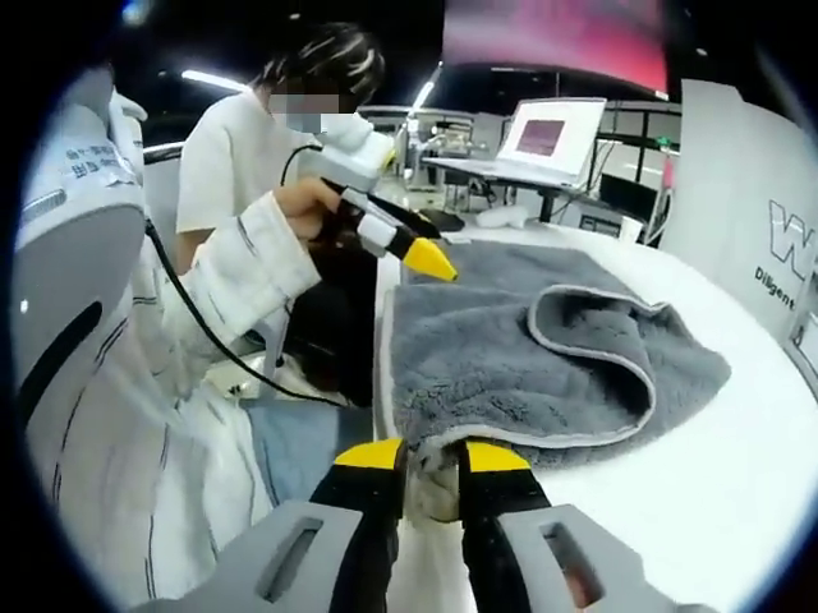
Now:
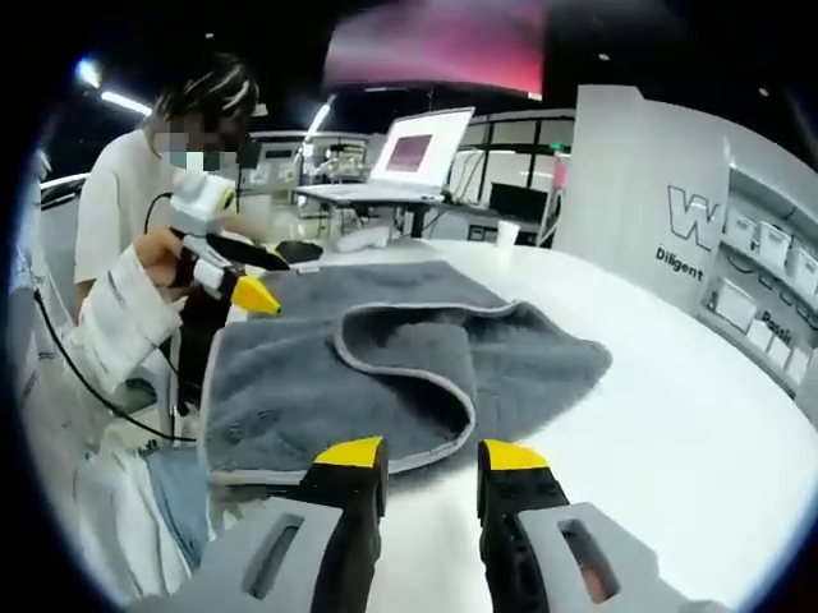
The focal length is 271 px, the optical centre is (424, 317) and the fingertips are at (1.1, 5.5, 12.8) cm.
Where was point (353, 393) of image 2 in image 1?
[550, 370]
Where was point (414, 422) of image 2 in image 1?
[602, 402]
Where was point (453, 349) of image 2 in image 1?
[635, 339]
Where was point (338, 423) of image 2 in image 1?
[543, 395]
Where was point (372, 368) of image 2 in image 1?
[565, 348]
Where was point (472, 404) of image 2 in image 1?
[654, 392]
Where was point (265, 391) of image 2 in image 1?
[462, 359]
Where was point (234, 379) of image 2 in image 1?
[422, 343]
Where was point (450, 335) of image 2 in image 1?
[630, 326]
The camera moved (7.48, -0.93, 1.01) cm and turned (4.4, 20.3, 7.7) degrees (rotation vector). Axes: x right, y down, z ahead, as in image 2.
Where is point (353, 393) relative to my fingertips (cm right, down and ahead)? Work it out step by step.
Same point in image 1: (550, 370)
Lens distortion: too large to triangulate
Depth by eye ≈ 16.5 cm
Right of the camera ≈ -4.6 cm
Down from the camera ≈ 4.9 cm
From the fingertips = (right, down, depth) - fingertips = (-4.6, 4.9, 16.5) - (1.1, 5.5, 12.8) = (-5.7, -0.6, 3.7) cm
Between the fingers? no
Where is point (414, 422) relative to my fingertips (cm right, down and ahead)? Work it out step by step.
Same point in image 1: (602, 402)
Lens distortion: too large to triangulate
Depth by eye ≈ 15.9 cm
Right of the camera ≈ -0.6 cm
Down from the camera ≈ 6.5 cm
From the fingertips = (right, down, depth) - fingertips = (-0.6, 6.5, 15.9) - (1.1, 5.5, 12.8) = (-1.7, 1.0, 3.1) cm
Between the fingers? no
